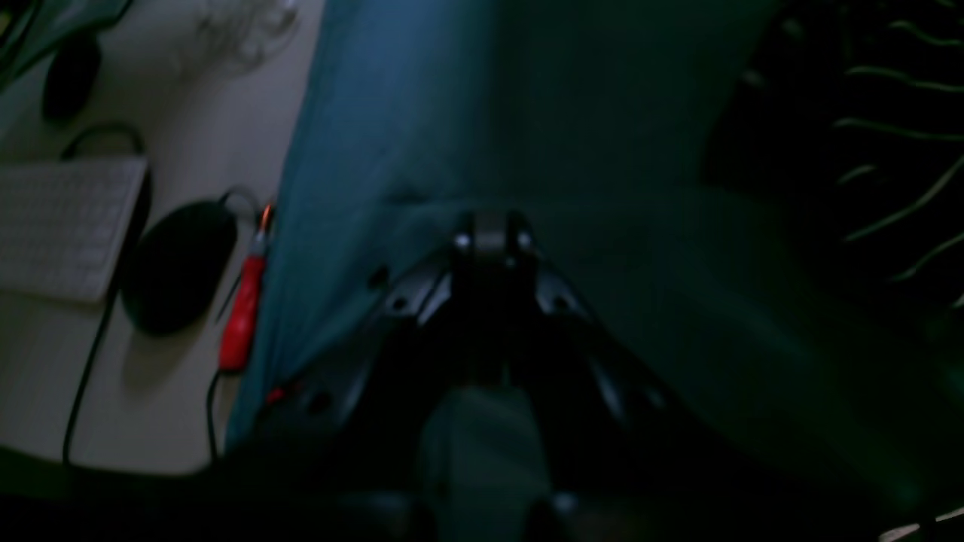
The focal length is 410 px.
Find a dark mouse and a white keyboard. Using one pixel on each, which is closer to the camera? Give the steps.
Dark mouse: pixel (177, 263), depth ~ 30.4 cm
White keyboard: pixel (67, 226), depth ~ 35.7 cm
Compare the depths: 30.4 < 35.7
Answer: dark mouse
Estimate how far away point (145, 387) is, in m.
0.301
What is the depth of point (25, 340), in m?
0.347
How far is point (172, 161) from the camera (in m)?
0.371
